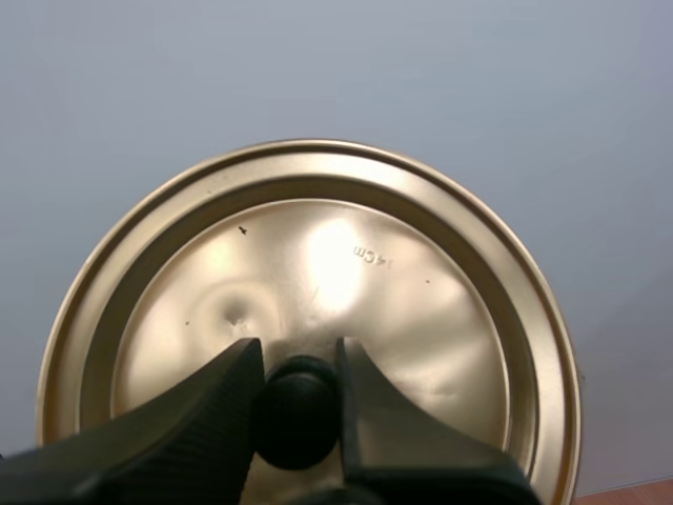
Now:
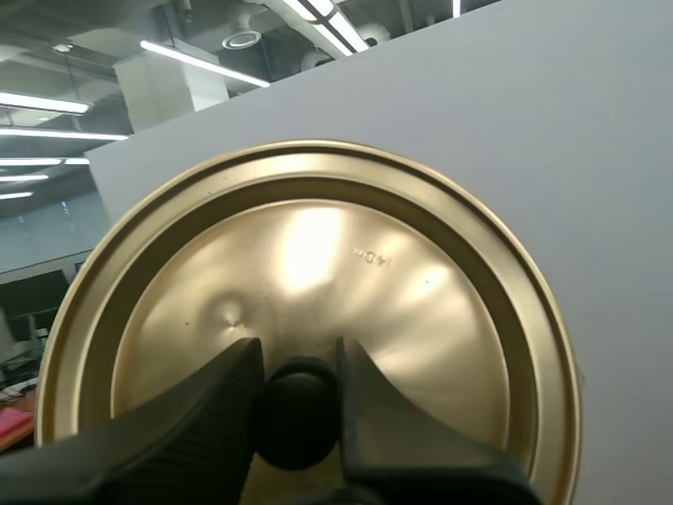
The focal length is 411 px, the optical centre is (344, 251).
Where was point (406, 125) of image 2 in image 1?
[224, 33]
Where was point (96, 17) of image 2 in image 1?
out of view
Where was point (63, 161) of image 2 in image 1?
out of view
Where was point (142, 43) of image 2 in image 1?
out of view
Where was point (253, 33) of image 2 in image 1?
out of view
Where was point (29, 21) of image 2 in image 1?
out of view
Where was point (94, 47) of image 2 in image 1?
out of view
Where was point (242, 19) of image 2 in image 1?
out of view
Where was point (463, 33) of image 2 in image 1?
out of view
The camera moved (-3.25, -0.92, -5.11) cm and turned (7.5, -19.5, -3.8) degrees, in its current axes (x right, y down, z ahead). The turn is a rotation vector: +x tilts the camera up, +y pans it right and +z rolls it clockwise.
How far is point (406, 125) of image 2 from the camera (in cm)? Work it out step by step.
Same point in image 1: (224, 33)
Lens distortion: small
Without the rotation = (224, 33) rotated by (-7.5, 19.5, 3.8) degrees = (381, 101)
Disparity in x = 381 − 406 = -25 px
Pixels from centre = 381 − 344 = 37 px
Depth = (focal length × move right − pixels from centre × move ahead) / disparity = (411 × (-3.25) − 37 × (-5.11)) / (-25) = (-1335.75 − (-189.07)) / (-25) = -1146.68 / (-25) = 45.9 cm
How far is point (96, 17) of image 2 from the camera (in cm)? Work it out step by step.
Same point in image 1: out of view, so can't triangulate
Depth by eye ≈ 278.0 cm
